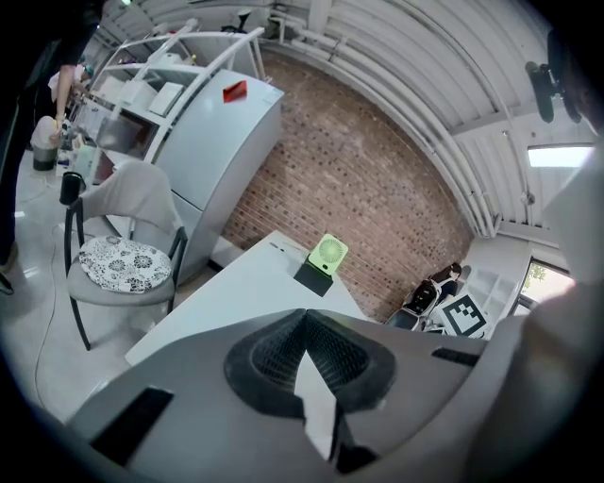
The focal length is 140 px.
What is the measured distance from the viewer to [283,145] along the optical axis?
120.4 centimetres

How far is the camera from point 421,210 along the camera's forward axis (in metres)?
1.469

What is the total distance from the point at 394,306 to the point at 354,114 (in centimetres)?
244.2

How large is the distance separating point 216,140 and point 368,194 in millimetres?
1381

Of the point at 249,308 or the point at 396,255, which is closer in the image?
the point at 249,308

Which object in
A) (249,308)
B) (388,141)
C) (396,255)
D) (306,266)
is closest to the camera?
(249,308)

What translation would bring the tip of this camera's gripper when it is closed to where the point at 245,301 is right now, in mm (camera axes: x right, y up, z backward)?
(-137, -84, -179)

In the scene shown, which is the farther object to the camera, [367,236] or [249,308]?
[367,236]

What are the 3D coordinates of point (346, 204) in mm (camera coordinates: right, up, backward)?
(427, 356, -1379)

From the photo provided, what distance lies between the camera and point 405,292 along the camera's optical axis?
5.550ft

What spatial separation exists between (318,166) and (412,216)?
126.5 centimetres

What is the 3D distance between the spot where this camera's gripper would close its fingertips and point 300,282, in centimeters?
45.1

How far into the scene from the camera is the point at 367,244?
58.67 inches

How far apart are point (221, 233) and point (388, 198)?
179.7cm

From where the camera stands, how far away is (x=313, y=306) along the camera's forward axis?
0.444 meters

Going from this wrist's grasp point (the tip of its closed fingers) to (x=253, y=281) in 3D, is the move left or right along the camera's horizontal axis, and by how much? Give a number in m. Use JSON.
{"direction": "left", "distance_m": 0.148}

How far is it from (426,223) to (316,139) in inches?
65.61

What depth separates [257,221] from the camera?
1.331 meters

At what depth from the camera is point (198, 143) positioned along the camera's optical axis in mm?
614

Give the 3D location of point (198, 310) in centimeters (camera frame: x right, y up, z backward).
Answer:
(-17.6, -11.9, -19.2)

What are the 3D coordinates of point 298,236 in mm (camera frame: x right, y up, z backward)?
(-55, 33, -1400)

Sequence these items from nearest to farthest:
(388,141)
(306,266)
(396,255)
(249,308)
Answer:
(249,308) < (306,266) < (388,141) < (396,255)

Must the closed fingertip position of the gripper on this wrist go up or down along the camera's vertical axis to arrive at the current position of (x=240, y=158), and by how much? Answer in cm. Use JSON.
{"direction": "up", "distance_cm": 54.7}

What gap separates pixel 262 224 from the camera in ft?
4.402

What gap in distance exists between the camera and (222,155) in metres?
0.654

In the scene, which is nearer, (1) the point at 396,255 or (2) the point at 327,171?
(2) the point at 327,171

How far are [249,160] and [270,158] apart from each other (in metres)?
0.384
